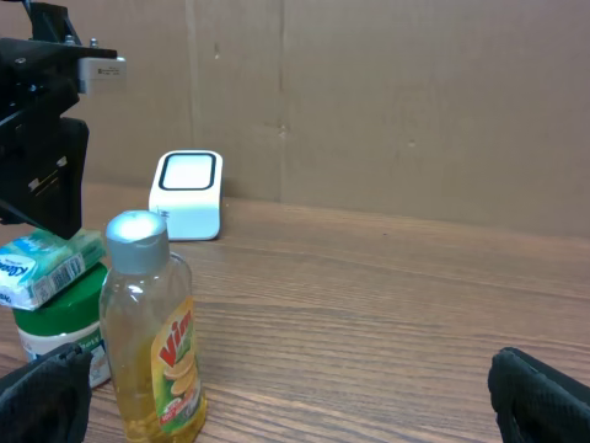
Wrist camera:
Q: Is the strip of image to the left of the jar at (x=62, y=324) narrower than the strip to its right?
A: yes
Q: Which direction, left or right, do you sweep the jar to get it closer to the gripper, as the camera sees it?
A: right
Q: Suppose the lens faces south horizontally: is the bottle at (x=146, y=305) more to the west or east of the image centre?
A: east
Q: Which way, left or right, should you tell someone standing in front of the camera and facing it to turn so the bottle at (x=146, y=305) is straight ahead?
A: right
